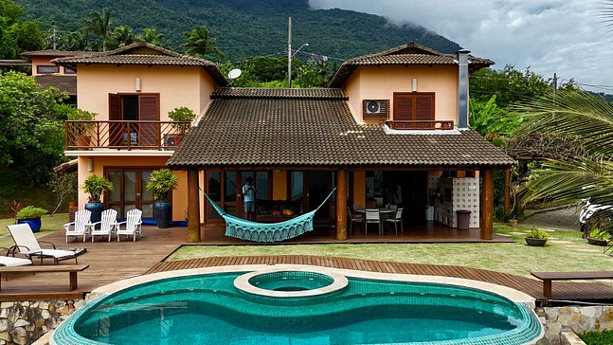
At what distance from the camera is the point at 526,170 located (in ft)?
70.3

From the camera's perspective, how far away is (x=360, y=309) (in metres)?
8.51

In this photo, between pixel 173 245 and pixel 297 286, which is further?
pixel 173 245

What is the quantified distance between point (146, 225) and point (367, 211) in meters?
8.12

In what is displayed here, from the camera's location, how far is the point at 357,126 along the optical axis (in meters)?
17.8

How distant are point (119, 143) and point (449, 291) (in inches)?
515

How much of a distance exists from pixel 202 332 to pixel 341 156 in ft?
26.4

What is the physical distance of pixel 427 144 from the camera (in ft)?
51.9

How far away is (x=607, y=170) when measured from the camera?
219 inches

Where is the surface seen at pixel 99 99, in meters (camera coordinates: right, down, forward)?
(-7.70, -2.70, 17.99)

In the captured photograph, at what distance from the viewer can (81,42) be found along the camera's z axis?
54.5 m

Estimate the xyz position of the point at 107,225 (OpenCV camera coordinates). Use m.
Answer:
(-5.98, 1.57, 14.65)

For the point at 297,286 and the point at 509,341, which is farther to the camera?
the point at 297,286

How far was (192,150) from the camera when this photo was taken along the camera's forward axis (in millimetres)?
14887

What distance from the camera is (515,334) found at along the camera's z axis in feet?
23.7

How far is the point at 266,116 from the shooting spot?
18761 mm

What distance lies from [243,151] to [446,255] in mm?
6687

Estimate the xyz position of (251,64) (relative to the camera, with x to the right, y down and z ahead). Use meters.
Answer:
(-6.11, -11.96, 53.65)

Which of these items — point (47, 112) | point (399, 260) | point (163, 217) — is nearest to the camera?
point (399, 260)

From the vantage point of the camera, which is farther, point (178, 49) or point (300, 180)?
point (178, 49)

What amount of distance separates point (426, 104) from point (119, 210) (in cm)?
1208

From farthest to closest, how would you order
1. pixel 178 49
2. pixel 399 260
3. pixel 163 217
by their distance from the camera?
pixel 178 49 → pixel 163 217 → pixel 399 260

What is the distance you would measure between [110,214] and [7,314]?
642 centimetres
